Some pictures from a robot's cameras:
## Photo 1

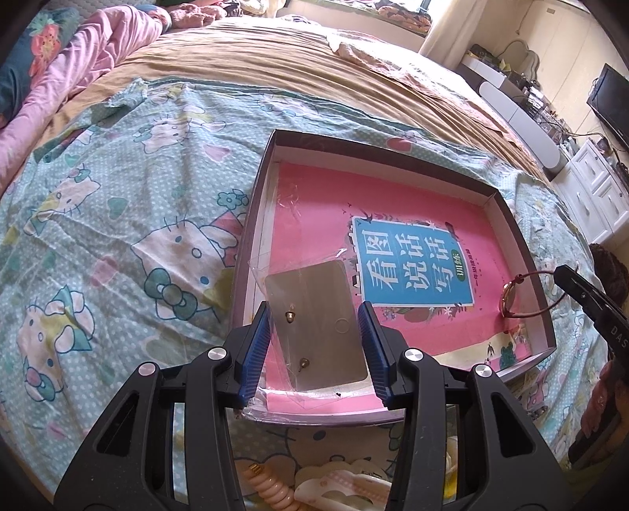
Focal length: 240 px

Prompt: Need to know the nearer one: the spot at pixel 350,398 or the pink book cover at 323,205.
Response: The spot at pixel 350,398.

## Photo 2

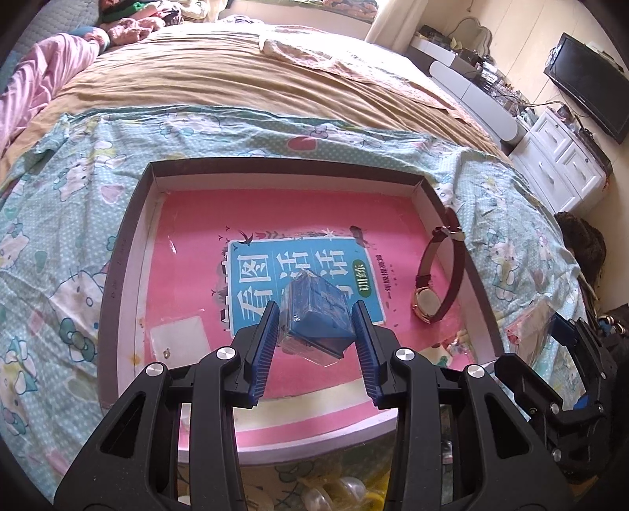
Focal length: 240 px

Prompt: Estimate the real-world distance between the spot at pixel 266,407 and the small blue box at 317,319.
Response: Around 8.7 cm.

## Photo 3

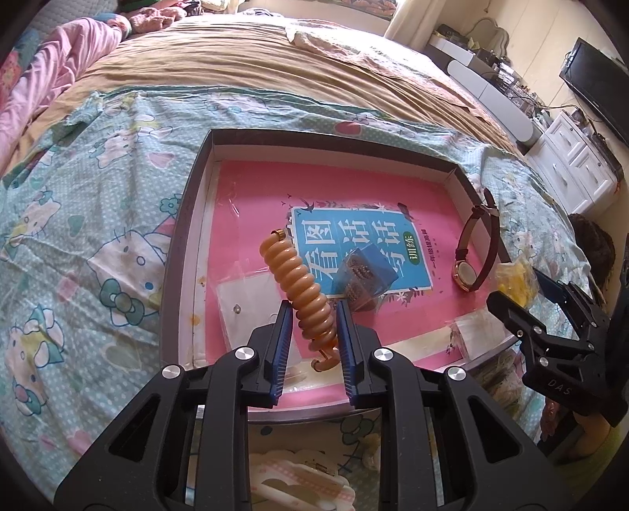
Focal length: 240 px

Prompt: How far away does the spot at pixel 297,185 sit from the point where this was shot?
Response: Around 22.4 cm.

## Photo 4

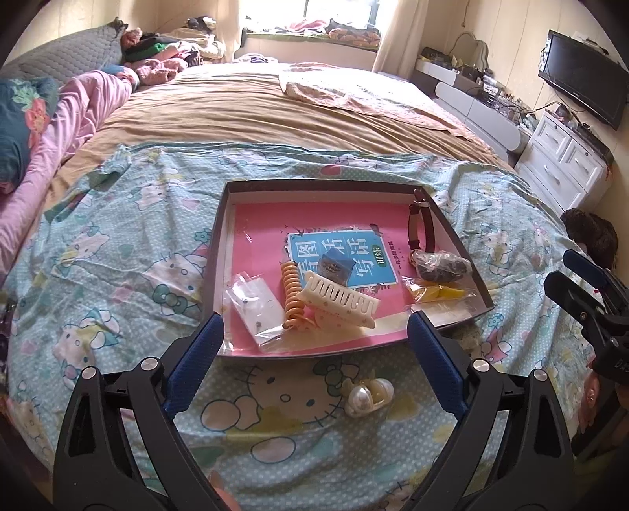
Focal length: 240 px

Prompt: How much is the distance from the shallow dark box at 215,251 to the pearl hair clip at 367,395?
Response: Around 19.5 cm.

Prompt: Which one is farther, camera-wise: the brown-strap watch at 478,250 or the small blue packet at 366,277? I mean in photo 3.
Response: The brown-strap watch.

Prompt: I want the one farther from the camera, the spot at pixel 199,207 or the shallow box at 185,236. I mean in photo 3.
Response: The spot at pixel 199,207.

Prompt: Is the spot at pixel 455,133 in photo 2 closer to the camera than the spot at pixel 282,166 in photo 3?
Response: No.

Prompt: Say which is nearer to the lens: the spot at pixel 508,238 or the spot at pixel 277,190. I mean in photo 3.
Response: The spot at pixel 277,190.

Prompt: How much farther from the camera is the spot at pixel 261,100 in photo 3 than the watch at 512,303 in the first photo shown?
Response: 12.0 cm.

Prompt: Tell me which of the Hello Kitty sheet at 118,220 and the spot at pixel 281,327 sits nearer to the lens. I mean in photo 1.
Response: The spot at pixel 281,327.

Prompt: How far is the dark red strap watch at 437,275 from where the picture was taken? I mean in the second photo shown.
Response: Around 22.8 cm.

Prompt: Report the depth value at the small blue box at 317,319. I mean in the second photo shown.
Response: Around 9.9 cm.

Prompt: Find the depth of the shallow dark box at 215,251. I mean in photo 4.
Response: Around 23.6 cm.

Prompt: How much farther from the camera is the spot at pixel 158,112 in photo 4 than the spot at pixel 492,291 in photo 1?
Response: 36.1 cm.

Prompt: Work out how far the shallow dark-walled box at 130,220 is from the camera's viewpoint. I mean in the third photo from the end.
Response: Around 14.6 cm.

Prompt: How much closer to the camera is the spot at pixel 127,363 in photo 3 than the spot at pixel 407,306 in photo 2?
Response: 8.6 cm.

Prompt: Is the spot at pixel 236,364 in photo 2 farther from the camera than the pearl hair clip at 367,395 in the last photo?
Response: No.

